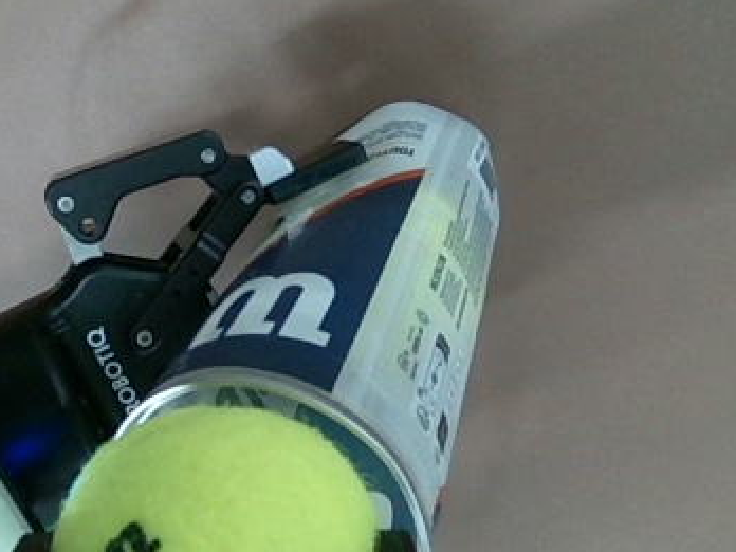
Can you see the can? Yes or no?
yes
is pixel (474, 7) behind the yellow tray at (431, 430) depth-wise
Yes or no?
I can't see the yellow tray here.
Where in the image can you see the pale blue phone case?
This photo doesn't show any pale blue phone case.
depth from camera for pixel (531, 28)
roughly 316 mm
So how far away from us is pixel (720, 94) in this picture?
roughly 315 mm
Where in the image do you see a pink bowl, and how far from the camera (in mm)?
I don't see the pink bowl anywhere in the frame.
